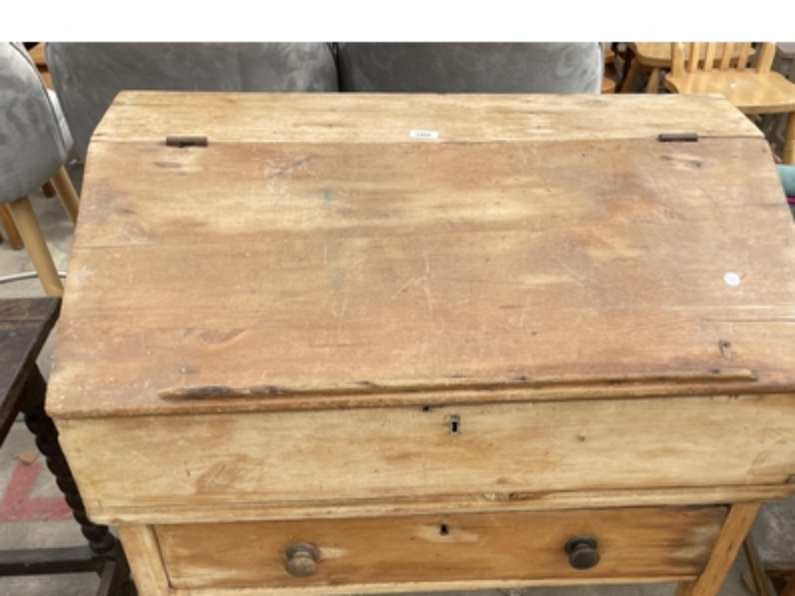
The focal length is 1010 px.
Give me a length estimate for the grey sofa back @ 179,73. Answer in metres. Use a full sentence.
In the real world, the longest dimension of the grey sofa back @ 179,73 is about 0.47 meters.
what is distance of the grey sofa back @ 179,73 to the camera
Answer in metres. Use a full sentence.
The distance between the camera and the grey sofa back @ 179,73 comes out to 1.66 meters.
distance from camera to the desk lid, in metres? Use a full sentence.
The range from the camera to the desk lid is 1.21 meters.
Work out how far the wooden chair @ 739,83 is from the camera's viewpoint. Answer in metres. Use a full sentence.
From the lens, the wooden chair @ 739,83 is about 2.82 meters away.
